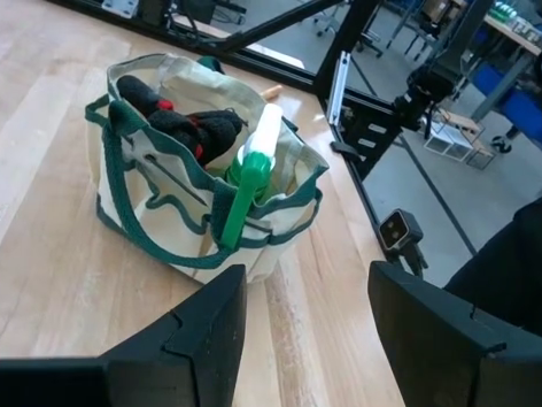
hey, could you tell me where the green spray bottle is compared to the gripper's fingertips? i'd like x, y, z in centimeters, with the camera's axes being x forward, y left, z up.
(10.3, 2.5, 3.4)

